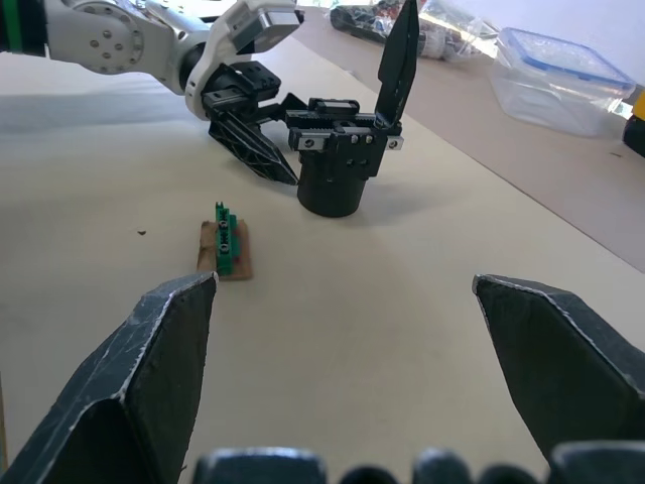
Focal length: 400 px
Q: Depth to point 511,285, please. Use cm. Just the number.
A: 8.7
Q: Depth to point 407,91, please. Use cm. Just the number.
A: 23.4
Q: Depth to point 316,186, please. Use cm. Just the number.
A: 26.6
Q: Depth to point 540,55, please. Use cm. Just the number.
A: 51.3
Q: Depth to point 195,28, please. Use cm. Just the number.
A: 31.8
